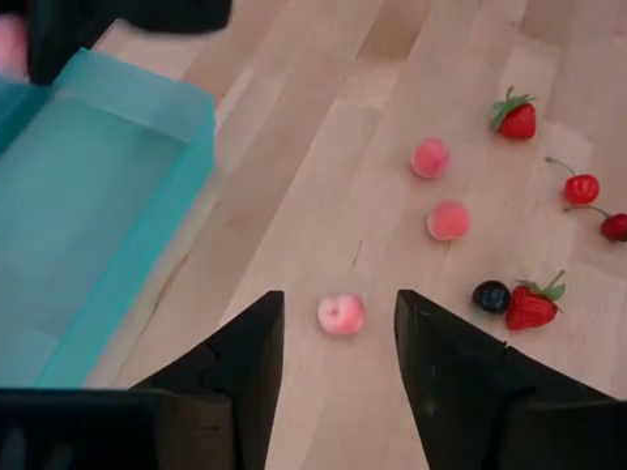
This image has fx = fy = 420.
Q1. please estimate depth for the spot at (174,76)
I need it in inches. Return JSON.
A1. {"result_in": 16}

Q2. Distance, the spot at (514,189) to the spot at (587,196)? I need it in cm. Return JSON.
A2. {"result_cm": 6}

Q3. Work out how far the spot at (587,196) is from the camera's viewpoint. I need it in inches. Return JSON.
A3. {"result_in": 14}

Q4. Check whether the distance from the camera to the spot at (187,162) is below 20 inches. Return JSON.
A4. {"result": true}

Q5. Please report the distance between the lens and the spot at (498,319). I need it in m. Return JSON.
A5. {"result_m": 0.32}

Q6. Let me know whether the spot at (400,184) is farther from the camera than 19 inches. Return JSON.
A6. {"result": false}

